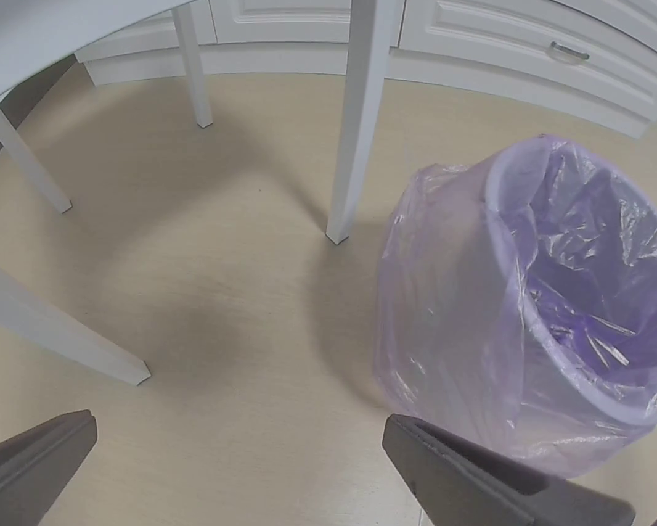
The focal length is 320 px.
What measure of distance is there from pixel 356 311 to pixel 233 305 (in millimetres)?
161

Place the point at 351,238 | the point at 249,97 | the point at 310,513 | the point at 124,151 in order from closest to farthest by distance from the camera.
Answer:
1. the point at 310,513
2. the point at 351,238
3. the point at 124,151
4. the point at 249,97

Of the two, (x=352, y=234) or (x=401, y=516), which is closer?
(x=401, y=516)

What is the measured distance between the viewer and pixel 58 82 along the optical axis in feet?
2.241

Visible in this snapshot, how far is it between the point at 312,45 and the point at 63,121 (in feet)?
2.126

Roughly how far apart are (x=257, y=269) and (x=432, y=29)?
0.623m

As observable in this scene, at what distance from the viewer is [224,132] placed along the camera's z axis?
1.884 ft

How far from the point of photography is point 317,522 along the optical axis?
0.293 meters

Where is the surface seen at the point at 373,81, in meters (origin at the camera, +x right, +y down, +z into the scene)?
(0.044, -0.152, 0.256)

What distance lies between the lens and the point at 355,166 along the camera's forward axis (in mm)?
341

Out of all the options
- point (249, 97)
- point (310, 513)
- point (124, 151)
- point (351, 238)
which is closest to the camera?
point (310, 513)

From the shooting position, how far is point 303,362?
14.99 inches

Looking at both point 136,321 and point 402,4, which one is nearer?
point 136,321

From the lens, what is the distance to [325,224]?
485 mm

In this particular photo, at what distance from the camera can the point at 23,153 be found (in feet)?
1.070

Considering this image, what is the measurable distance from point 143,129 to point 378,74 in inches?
21.59

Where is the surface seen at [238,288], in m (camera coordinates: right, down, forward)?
(-0.120, 0.035, 0.417)

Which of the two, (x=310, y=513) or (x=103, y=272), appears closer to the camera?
(x=310, y=513)

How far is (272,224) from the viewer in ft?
1.559

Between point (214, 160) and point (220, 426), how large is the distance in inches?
17.31

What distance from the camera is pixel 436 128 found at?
2.082 ft

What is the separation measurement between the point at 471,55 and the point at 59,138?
98.0 cm

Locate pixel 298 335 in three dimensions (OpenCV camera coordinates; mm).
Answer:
(-35, 91, 396)
